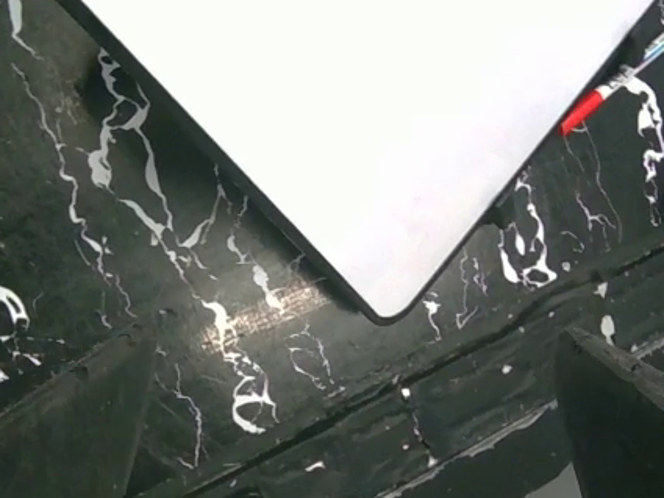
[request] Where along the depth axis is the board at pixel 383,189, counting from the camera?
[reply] About 13.9 inches.
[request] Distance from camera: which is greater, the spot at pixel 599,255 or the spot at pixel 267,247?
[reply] I think the spot at pixel 599,255.
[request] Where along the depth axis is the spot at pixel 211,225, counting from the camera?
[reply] About 15.9 inches.
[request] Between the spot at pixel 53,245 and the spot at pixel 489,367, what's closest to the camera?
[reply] The spot at pixel 53,245 is in front.
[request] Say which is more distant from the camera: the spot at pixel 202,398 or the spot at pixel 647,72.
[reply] I think the spot at pixel 647,72.
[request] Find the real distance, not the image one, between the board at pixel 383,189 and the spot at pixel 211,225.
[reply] Estimated: 4.4 inches.
